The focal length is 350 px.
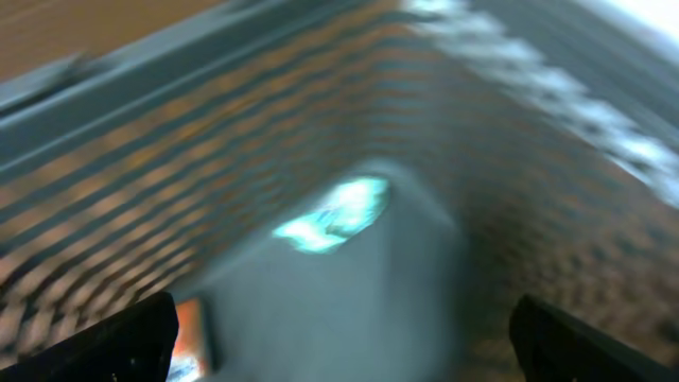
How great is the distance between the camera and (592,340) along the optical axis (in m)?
0.07

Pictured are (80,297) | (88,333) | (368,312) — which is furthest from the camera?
(368,312)

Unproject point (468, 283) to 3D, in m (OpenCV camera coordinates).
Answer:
(0.136, 0.099, 0.371)

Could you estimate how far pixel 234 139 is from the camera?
268 millimetres

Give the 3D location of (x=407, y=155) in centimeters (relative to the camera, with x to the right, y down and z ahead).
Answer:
(7.7, -4.3, 40.6)

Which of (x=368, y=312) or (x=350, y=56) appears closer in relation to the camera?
(x=350, y=56)

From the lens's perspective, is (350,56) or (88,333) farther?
(350,56)

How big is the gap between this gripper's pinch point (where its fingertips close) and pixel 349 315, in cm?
27.7

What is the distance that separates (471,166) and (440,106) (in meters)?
0.06

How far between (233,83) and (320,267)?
0.22 m

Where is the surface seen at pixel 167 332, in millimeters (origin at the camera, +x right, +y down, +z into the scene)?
(-49, 39, 95)

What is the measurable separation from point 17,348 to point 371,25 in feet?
1.12

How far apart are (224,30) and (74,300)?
0.24 metres

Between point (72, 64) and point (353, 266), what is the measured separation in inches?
11.56

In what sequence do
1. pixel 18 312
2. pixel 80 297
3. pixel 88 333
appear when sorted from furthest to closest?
1. pixel 80 297
2. pixel 18 312
3. pixel 88 333

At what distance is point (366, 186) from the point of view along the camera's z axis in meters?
0.41

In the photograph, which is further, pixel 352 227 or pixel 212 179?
pixel 352 227

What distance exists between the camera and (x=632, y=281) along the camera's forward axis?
0.743 ft

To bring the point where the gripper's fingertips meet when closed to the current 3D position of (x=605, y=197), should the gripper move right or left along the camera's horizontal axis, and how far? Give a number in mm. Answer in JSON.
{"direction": "right", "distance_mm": 171}

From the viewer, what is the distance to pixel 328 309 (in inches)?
14.08

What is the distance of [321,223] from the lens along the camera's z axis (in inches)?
15.73

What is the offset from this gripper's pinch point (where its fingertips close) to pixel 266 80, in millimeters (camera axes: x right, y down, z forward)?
(-53, -114, 151)

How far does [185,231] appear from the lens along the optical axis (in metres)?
0.31

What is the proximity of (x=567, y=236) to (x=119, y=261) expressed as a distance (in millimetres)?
362

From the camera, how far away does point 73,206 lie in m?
0.22

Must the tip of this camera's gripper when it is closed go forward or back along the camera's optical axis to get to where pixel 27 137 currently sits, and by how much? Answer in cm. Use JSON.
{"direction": "forward", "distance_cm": 8.1}

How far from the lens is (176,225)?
0.969ft
